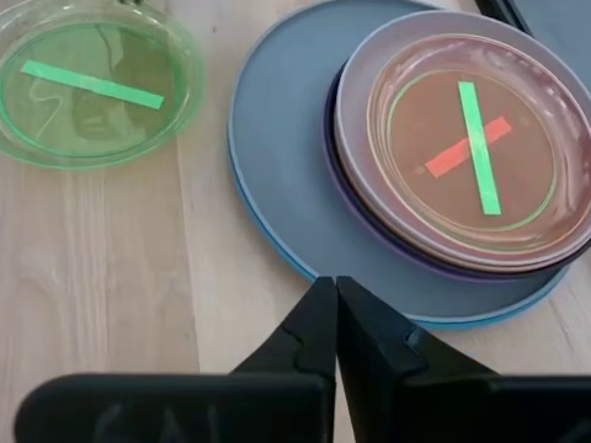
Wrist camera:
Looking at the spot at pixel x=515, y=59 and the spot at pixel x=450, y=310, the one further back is the spot at pixel x=515, y=59.
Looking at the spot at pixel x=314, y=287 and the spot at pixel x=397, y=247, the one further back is the spot at pixel x=397, y=247.
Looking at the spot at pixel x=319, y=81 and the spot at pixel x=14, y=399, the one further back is the spot at pixel x=319, y=81.
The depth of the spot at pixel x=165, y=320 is 22 centimeters.
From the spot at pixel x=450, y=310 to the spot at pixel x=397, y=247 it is 5 centimeters.
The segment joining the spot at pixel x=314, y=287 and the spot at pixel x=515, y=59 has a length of 27 centimeters.
